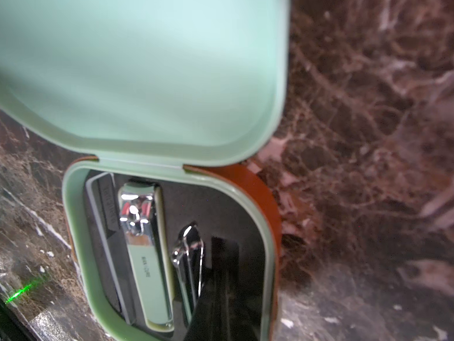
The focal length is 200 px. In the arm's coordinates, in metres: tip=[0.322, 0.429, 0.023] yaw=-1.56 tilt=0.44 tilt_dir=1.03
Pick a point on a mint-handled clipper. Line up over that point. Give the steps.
Mint-handled clipper: pixel (139, 199)
Where the gripper would land: (223, 274)
Gap right in the image ≈ -0.031 m
Gap up in the image ≈ 0.041 m
Image right, in the arm's axes = (cos(yaw), sin(yaw)) = (cos(-1.56), sin(-1.56)) = (0.011, -1.000)
Image up, in the arm's axes = (-sin(yaw), cos(yaw)) = (1.000, 0.011)
Move = gap right × image right + gap up × image up = -0.031 × (0.011, -1.000) + 0.041 × (1.000, 0.011) = (0.041, 0.031) m
New position = tip + move = (0.322, 0.429) + (0.041, 0.031) = (0.363, 0.460) m
Length of the move = √(0.041² + 0.031²) = 0.051 m
Lined up before the move (within 0.02 m)? 0.051 ≥ 0.02, so no
